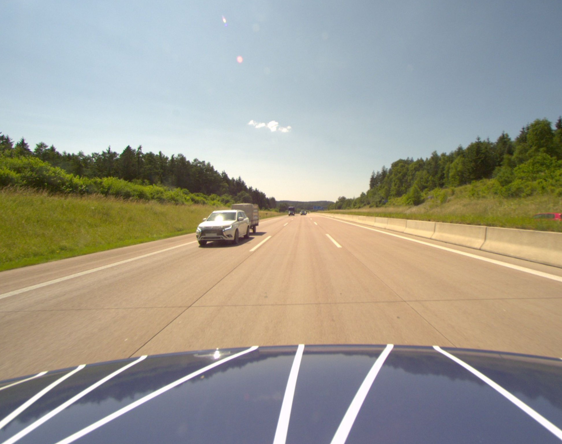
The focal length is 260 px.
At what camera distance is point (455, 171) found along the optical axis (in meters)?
75.2

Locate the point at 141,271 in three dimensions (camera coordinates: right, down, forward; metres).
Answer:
(-4.08, 1.45, 8.25)

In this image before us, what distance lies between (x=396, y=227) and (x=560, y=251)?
11.3 m

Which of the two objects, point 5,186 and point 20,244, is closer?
point 20,244

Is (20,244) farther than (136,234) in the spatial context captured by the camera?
No

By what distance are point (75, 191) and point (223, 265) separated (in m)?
22.9

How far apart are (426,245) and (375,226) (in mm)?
11103

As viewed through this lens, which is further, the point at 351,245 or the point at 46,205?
the point at 46,205

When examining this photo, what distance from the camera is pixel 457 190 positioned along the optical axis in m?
65.2

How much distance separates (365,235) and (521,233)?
28.8 ft

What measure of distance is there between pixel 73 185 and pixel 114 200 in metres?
3.52

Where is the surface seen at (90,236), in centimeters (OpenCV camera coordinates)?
(-1053, 80, 1573)

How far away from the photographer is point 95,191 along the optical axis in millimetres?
25703

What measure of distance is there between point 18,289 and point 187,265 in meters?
3.80

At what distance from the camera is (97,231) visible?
1741 centimetres

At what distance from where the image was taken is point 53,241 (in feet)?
46.2

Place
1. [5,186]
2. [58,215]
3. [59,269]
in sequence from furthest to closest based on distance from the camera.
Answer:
[5,186]
[58,215]
[59,269]

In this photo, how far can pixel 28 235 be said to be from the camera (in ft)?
45.0

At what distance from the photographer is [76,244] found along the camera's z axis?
14.9m

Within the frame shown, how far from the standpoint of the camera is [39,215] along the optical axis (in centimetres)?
1582

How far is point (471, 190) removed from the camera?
53.5m

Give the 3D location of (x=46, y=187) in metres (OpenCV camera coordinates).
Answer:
(-18.43, -2.81, 22.44)

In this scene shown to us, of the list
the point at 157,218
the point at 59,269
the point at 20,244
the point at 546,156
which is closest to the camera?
the point at 59,269
